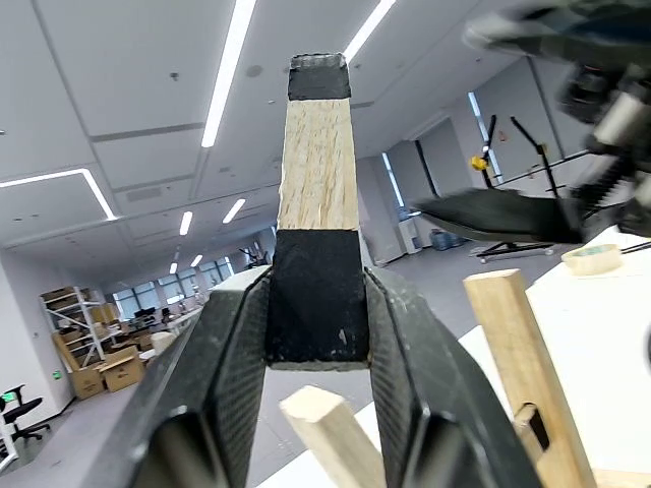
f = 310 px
Q1. How far does pixel (321, 224) lie from the point of view of this shot?
A1. 99mm

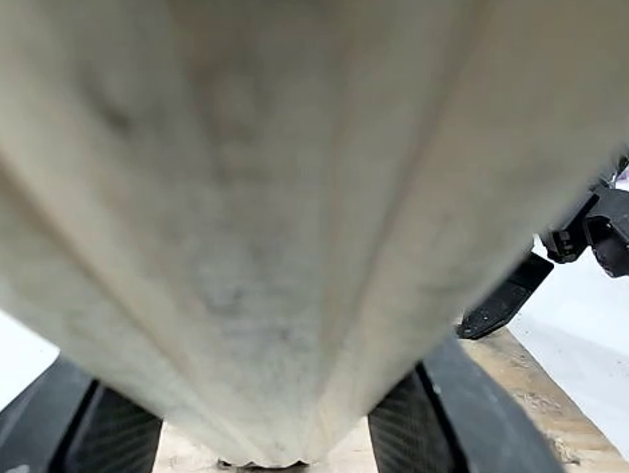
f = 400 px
Q2. How far does pixel (537, 56) lie from the point of view of this shot?
A2. 37mm

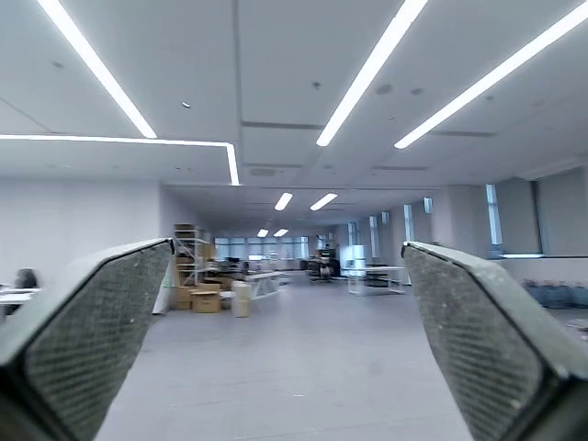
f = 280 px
Q3. How far does pixel (107, 287) lie from the point of view of this shot?
A3. 64mm

